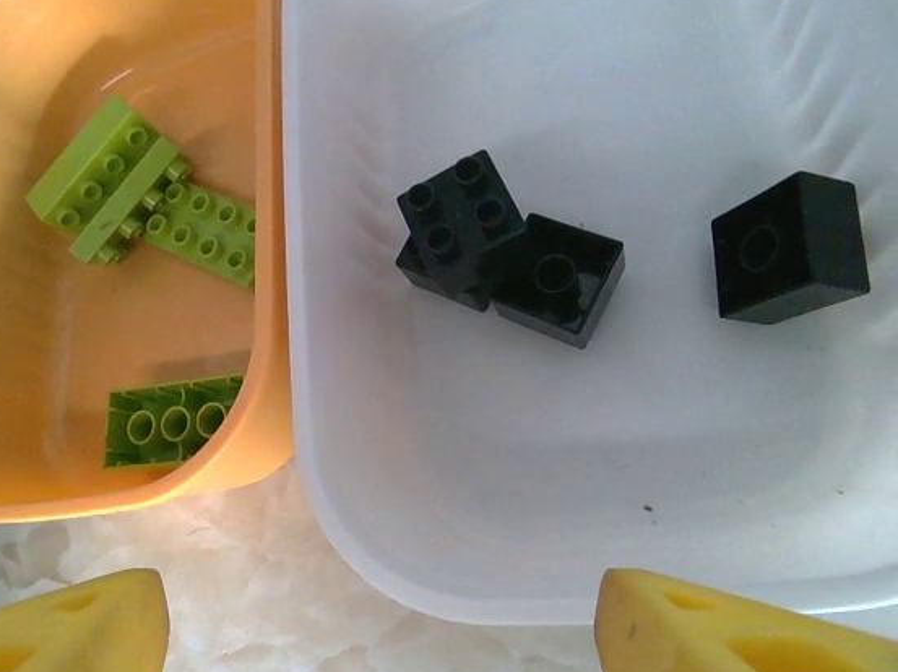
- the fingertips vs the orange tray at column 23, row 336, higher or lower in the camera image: Lower
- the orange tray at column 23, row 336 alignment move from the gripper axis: Left: 16 centimetres, then down: 4 centimetres
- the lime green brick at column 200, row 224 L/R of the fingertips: Left
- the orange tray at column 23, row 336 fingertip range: 25 centimetres
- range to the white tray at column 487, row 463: 21 centimetres
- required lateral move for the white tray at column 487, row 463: Right
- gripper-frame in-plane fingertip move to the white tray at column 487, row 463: Right: 4 centimetres, then down: 5 centimetres
